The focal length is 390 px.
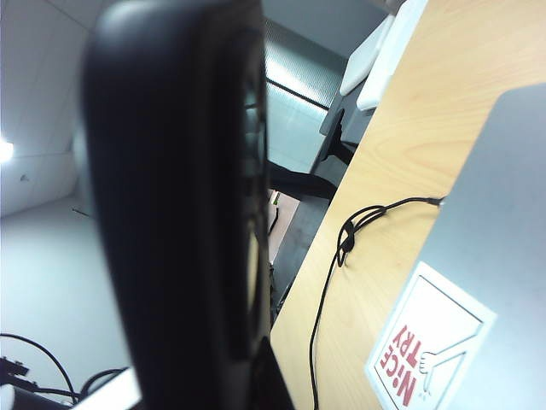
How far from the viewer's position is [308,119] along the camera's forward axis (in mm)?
4913

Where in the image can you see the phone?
(171, 196)

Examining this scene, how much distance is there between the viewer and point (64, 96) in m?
3.860

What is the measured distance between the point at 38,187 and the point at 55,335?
186.7 cm

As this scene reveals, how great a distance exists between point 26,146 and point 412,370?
4.255m

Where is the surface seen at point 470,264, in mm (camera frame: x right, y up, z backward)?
(113, -35, -228)

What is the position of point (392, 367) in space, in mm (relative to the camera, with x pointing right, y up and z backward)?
(77, -110, -261)

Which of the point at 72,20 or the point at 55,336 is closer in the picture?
the point at 55,336

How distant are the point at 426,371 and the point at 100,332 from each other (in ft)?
11.134

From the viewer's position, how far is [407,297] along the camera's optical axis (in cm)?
27.8

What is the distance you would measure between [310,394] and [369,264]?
158 mm

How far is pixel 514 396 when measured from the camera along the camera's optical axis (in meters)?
0.167

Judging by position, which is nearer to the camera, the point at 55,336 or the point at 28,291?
the point at 55,336

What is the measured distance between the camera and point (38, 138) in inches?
148.71

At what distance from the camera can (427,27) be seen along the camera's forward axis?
56.2cm

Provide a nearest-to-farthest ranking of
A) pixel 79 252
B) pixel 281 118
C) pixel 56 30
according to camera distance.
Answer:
pixel 56 30
pixel 79 252
pixel 281 118

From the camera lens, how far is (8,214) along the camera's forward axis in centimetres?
381.5

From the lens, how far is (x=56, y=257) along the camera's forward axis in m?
3.644
